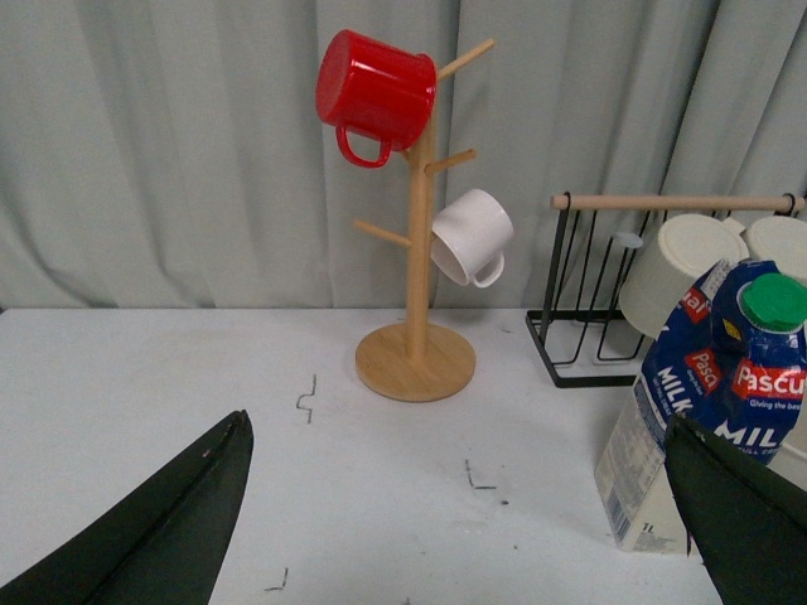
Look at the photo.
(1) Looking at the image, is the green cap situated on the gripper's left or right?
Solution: Right.
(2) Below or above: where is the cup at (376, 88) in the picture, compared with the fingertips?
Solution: Above.
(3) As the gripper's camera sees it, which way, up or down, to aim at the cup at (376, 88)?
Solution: Up.
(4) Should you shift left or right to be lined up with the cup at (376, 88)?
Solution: Left.
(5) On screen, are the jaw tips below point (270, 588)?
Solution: No.
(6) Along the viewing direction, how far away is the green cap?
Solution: 25.1 centimeters.
